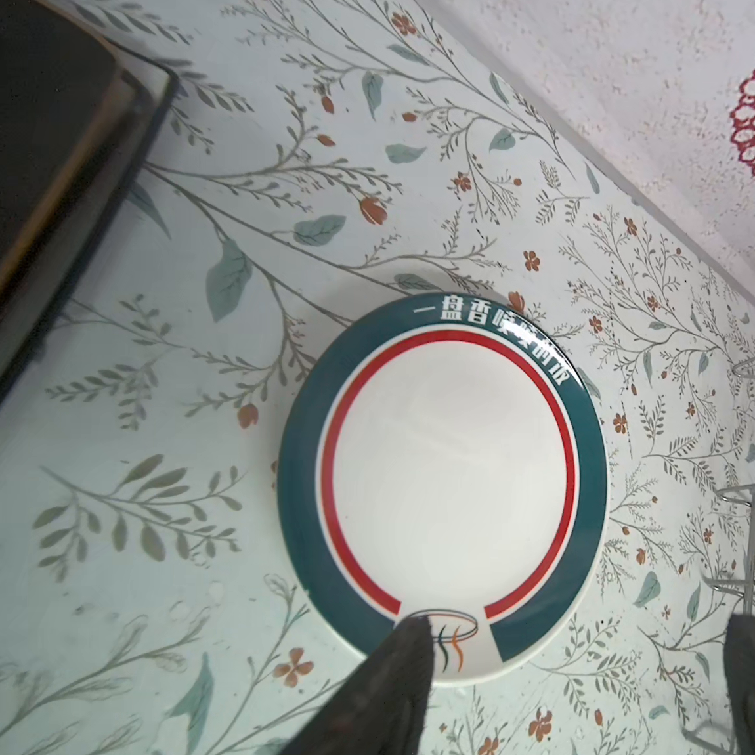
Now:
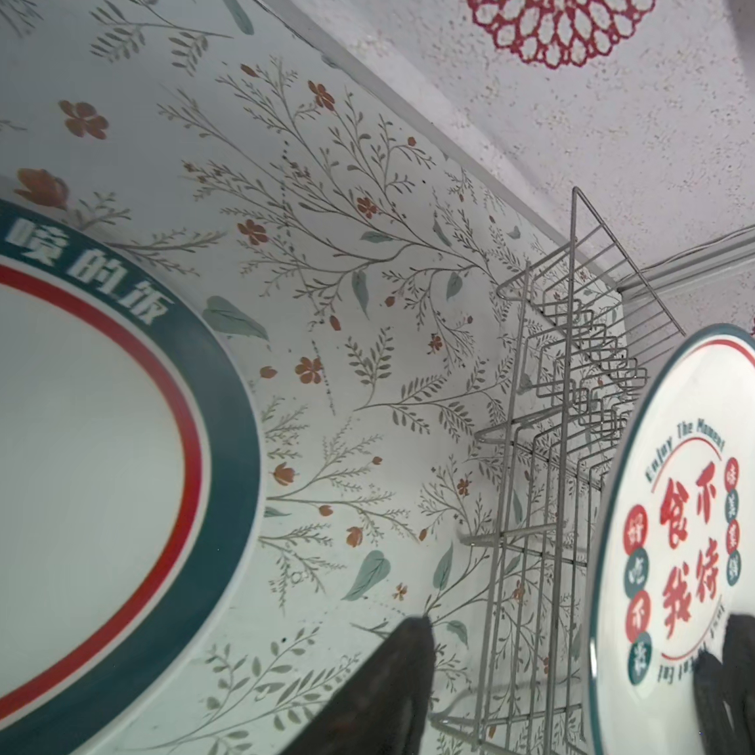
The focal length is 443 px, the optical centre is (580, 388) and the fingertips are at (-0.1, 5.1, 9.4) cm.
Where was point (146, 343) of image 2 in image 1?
[555, 396]
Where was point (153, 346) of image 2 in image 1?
[558, 399]
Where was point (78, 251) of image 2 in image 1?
[539, 340]
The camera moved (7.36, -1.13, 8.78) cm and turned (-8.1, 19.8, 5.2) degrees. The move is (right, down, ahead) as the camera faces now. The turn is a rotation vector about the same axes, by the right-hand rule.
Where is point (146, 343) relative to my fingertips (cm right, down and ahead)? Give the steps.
Match in image 1: (555, 396)
Lens distortion: small
Without the rotation = (555, 396) rotated by (8.1, -19.8, -5.2) degrees = (389, 340)
Shift in x = 389 - 146 = 243 px
Pixels from centre = 389 - 580 = -191 px
Depth = (focal length * move right - pixels from centre * move ahead) / shift = (443 * 7.36 - (-191) * 8.78) / 243 = (3260.48 - (-1676.98)) / 243 = 4937.46 / 243 = 20.3 cm
Right of the camera = (x - centre x) * depth / focal length = (146 - 580) * 20.3 / 443 = -19.9 cm
Down from the camera = (y - centre y) * depth / focal length = (343 - 388) * 20.3 / 443 = -2.1 cm
From the fingertips = (right, down, depth) - fingertips = (-19.9, -2.1, 20.3) - (-0.1, 5.1, 9.4) = (-19.8, -7.2, 10.9) cm
Would closing now pinch that exact spot? no
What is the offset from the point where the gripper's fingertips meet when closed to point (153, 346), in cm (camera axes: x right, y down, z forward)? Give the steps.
Match in image 1: (558, 399)
Lens distortion: small
Without the rotation = (558, 399) rotated by (8.1, -19.8, -5.2) degrees = (393, 343)
Shift in x = 393 - 153 = 240 px
Pixels from centre = 393 - 580 = -187 px
Depth = (focal length * move right - pixels from centre * move ahead) / shift = (443 * 7.36 - (-187) * 8.78) / 240 = (3260.48 - (-1641.86)) / 240 = 4902.34 / 240 = 20.4 cm
Right of the camera = (x - centre x) * depth / focal length = (153 - 580) * 20.4 / 443 = -19.7 cm
Down from the camera = (y - centre y) * depth / focal length = (346 - 388) * 20.4 / 443 = -1.9 cm
From the fingertips = (right, down, depth) - fingertips = (-19.7, -1.9, 20.4) - (-0.1, 5.1, 9.4) = (-19.6, -7.0, 11.0) cm
Would closing now pinch that exact spot? no
